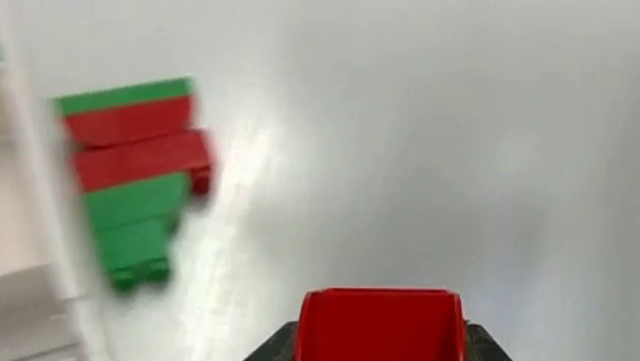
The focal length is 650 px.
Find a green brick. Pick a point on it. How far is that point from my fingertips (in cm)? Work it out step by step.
Where the fingertips would meet: at (383, 339), depth ≈ 14.9 cm
Green brick: at (172, 88), depth ≈ 31.8 cm
Ahead = object depth − fingertip depth = 31.8 − 14.9 = 16.9 cm
Right of the fingertips ≈ -11.2 cm
Down from the fingertips ≈ -10.2 cm
Total distance = √(ahead² + right² + down²) = √(16.9² + (-11.2)² + (-10.2)²) = 22.7 cm
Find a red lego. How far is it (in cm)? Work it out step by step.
Location: (181, 151)
Opposite edges: (75, 163), (210, 163)
Span in pixels = 210 − 75 = 135 px
Physical span ≈ 6.0 cm
Distance = focal length × physical span / span in pixels = 650 × 6.0 / 135 = 28.9 cm
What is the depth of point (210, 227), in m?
0.335
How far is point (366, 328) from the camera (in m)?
0.130
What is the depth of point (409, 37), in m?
0.402
